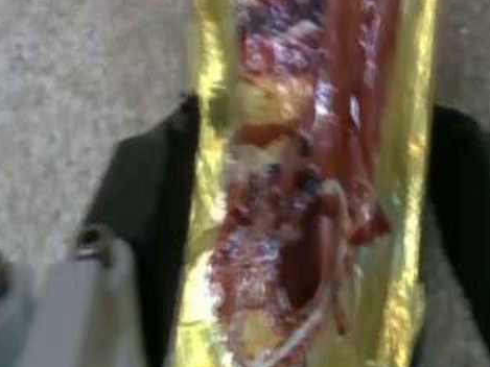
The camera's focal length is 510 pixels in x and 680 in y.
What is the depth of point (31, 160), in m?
0.166
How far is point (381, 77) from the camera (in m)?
0.108
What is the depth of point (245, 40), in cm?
12.0
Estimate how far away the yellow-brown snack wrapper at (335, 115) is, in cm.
11.8
